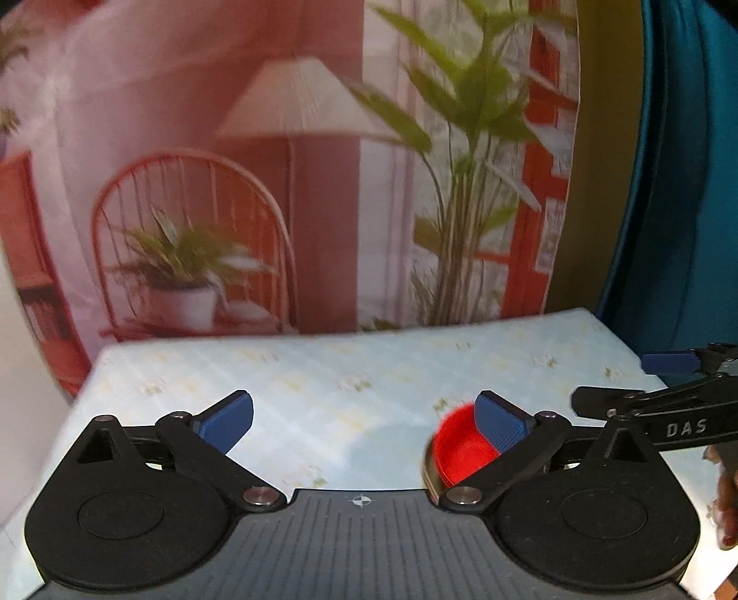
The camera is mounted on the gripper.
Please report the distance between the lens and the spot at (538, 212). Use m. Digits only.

0.570

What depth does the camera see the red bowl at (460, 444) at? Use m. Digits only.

0.329

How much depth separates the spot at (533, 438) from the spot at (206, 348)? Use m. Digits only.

0.465

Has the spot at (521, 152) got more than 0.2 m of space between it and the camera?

Yes.

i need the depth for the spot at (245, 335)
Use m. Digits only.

0.657

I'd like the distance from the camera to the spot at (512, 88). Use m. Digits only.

0.451

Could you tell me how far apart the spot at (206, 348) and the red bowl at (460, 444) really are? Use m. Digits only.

0.432

